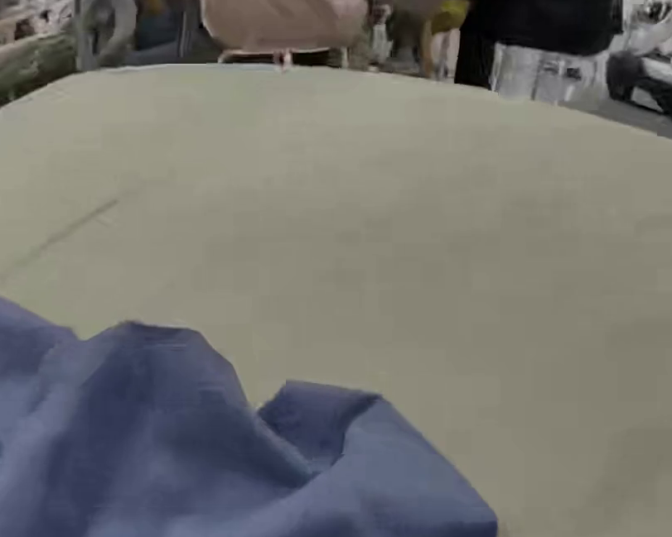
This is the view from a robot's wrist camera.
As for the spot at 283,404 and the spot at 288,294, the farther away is the spot at 288,294.
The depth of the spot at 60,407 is 18 cm.
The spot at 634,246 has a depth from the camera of 28 cm.
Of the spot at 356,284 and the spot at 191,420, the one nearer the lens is the spot at 191,420.
